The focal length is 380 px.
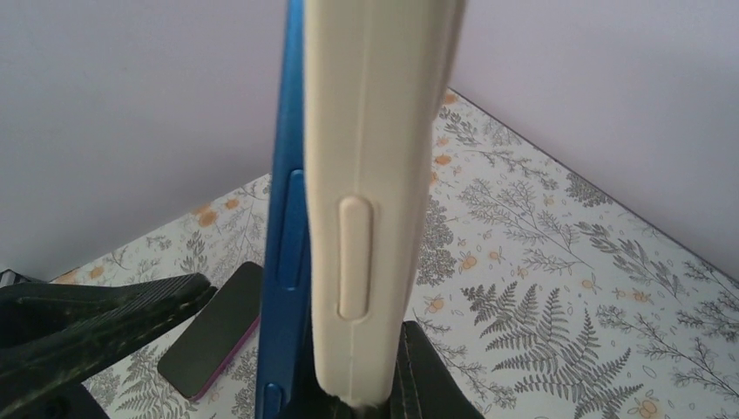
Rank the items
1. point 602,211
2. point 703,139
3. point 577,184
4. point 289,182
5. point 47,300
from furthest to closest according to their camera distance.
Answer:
point 577,184, point 602,211, point 703,139, point 47,300, point 289,182

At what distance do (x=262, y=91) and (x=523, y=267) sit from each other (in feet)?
1.386

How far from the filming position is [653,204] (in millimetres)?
368

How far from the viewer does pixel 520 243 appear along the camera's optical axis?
392mm

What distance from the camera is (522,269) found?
14.69 inches

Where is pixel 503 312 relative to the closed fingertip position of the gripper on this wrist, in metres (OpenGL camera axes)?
(0.122, -0.060, -0.254)

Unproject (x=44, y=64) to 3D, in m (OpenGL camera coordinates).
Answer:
(-0.370, 0.169, -0.421)

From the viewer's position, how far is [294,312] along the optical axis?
0.056 metres

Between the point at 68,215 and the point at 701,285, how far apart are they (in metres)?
0.763

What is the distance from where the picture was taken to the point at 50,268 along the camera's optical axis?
0.578m

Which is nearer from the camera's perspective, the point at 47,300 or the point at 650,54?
the point at 47,300

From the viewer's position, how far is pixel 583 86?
14.62 inches

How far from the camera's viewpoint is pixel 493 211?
16.84 inches

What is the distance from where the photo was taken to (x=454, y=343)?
34.1cm

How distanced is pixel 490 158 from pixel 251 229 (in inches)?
12.90

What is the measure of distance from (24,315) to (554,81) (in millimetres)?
454

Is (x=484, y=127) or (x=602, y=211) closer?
(x=602, y=211)

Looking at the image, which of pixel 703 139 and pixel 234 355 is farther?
pixel 234 355

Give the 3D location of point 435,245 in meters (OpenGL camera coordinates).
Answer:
(0.071, -0.036, -0.416)

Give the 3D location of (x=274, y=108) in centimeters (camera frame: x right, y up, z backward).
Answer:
(-14.6, 15.8, -56.6)

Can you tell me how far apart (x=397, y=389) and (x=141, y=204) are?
2.050 feet

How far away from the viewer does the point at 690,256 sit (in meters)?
0.343

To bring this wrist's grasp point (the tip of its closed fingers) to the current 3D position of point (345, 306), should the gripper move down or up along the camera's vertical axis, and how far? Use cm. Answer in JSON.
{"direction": "up", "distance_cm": 2.2}

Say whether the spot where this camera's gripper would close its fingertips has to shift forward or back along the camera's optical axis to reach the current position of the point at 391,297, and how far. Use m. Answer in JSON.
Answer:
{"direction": "back", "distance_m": 0.046}

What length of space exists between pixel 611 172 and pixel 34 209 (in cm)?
73.5

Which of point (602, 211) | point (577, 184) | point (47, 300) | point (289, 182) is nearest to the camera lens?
point (289, 182)

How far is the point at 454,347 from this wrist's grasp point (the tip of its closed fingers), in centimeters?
26.9
